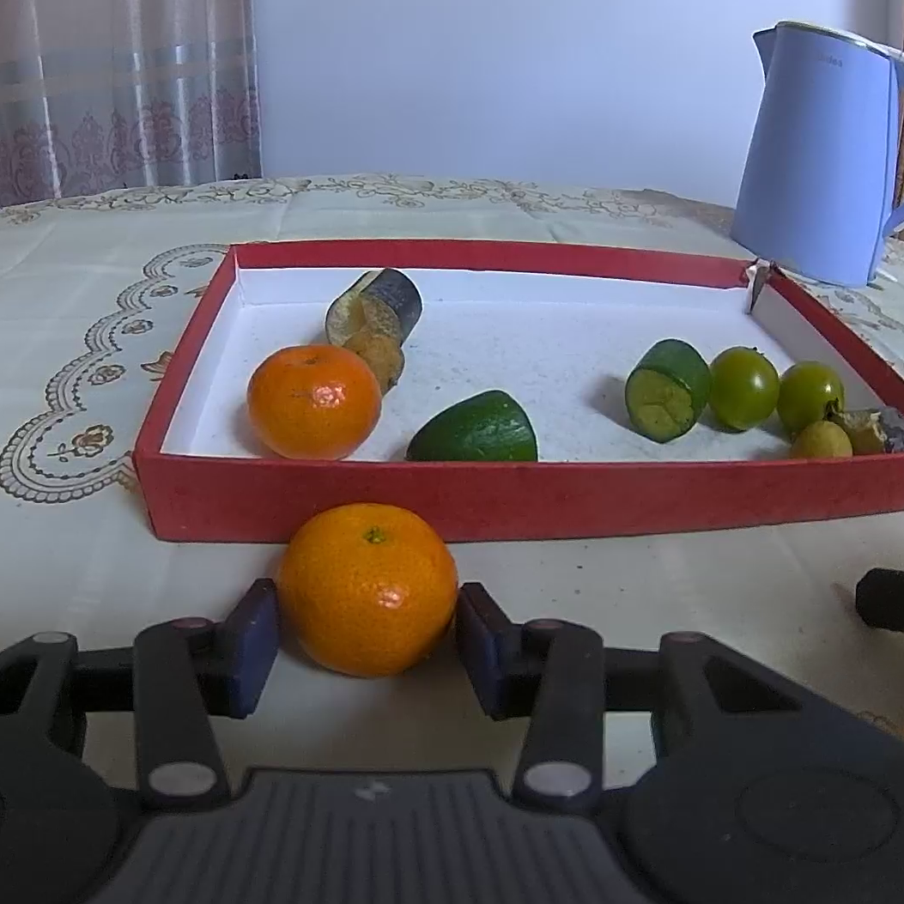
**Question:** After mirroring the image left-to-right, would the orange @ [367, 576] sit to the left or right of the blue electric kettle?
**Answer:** Right

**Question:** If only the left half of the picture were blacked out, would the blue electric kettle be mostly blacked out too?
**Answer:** No

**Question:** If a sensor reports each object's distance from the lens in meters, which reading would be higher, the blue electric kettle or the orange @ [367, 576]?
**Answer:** The blue electric kettle

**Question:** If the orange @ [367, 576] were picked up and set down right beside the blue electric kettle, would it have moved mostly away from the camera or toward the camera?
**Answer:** Away from the camera

